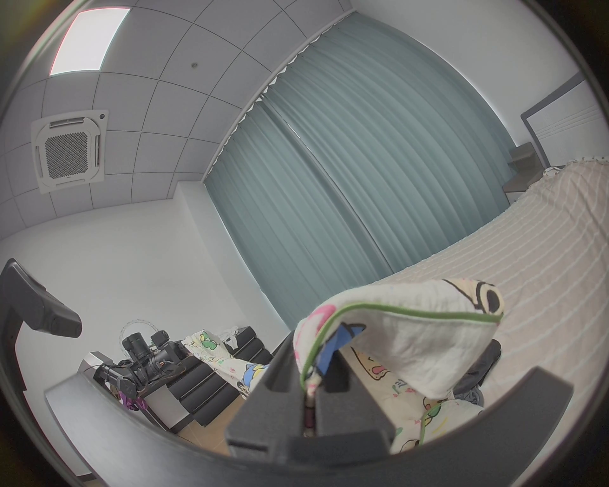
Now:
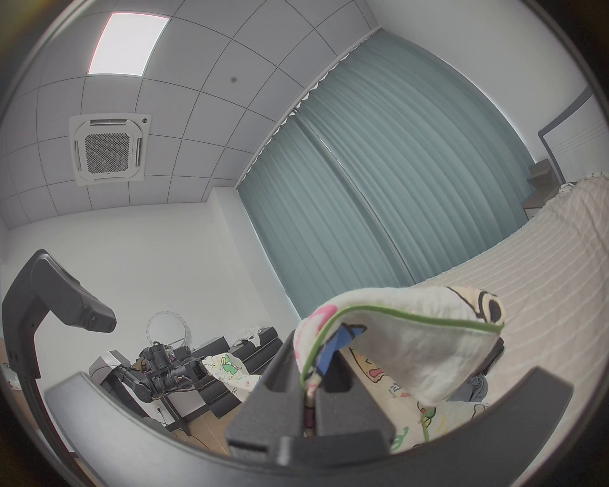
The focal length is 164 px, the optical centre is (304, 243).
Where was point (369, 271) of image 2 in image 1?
[345, 263]
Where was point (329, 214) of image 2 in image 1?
[300, 204]
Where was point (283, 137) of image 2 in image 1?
[250, 125]
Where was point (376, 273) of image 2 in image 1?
[353, 265]
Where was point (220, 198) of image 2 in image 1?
[186, 194]
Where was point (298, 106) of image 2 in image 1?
[265, 91]
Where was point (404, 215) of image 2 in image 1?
[379, 202]
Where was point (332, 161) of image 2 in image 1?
[301, 148]
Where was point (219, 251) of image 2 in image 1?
[188, 251]
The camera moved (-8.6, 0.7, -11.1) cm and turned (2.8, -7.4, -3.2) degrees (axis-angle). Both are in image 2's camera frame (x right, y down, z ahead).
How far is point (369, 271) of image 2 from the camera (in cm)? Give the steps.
Same point in image 1: (345, 263)
Lens distortion: small
Corrected for the turn = (345, 263) rotated by (-2.8, 7.4, 3.2) degrees = (367, 275)
Disparity in y = 275 - 271 = 4 px, too small to triangulate
Estimated depth ≈ 167.0 cm
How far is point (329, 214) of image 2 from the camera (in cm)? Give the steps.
Same point in image 1: (300, 204)
Lens distortion: small
Corrected for the turn = (300, 204) rotated by (-2.8, 7.4, 3.2) degrees = (323, 213)
Disparity in x = 323 - 329 = -6 px, too small to triangulate
Estimated depth ≈ 184.2 cm
